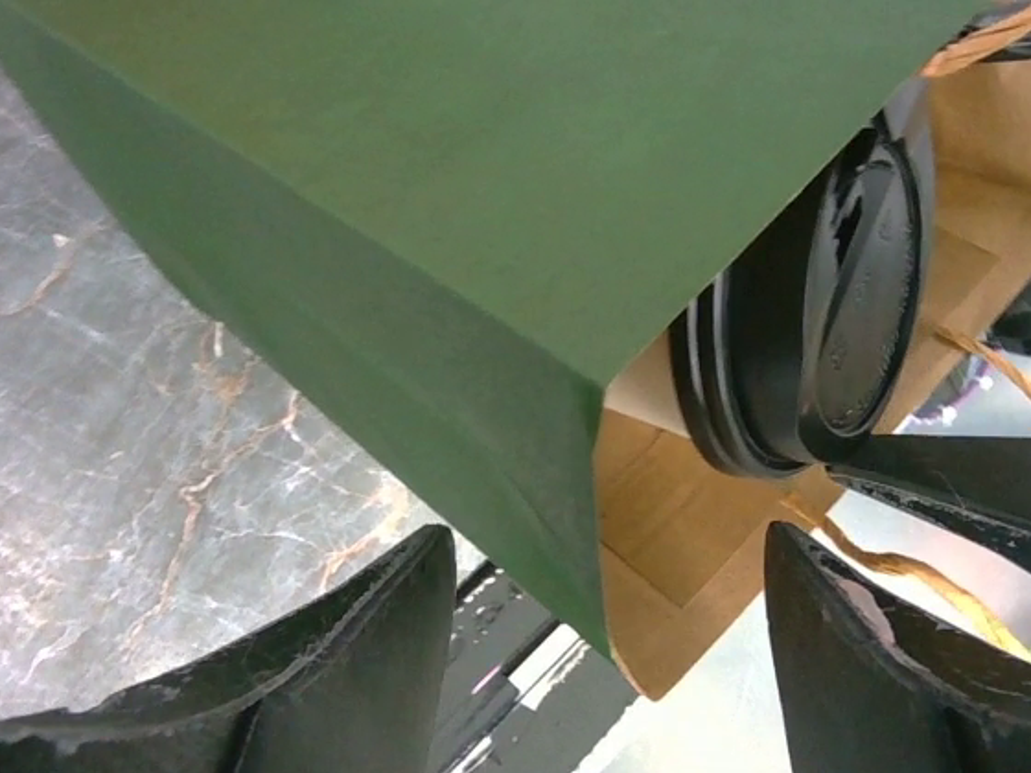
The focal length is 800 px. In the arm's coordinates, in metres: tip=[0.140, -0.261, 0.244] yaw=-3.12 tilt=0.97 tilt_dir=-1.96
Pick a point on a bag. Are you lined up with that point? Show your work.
Bag: at (439, 188)
Spot straight below the gripper: (340, 477)
Gap right in the image ≈ -0.037 m, ignoring height (the point only appears right of the landing spot because of the viewpoint)
Gap up in the image ≈ 0.058 m
Image right, in the arm's axes = (cos(yaw), sin(yaw)) = (cos(-3.12), sin(-3.12)) = (-1.000, -0.022)
Image up, in the arm's axes = (-sin(yaw), cos(yaw)) = (0.022, -1.000)
Move = gap right × image right + gap up × image up = -0.037 × (-1.000, -0.022) + 0.058 × (0.022, -1.000) = (0.038, -0.057) m
Goal = tip + move = (0.140, -0.261) + (0.038, -0.057) = (0.178, -0.318) m
Length of the move = √(0.038² + (-0.057)²) = 0.069 m
Lined up (within 0.02 m)? 0.069 ≥ 0.02, so no
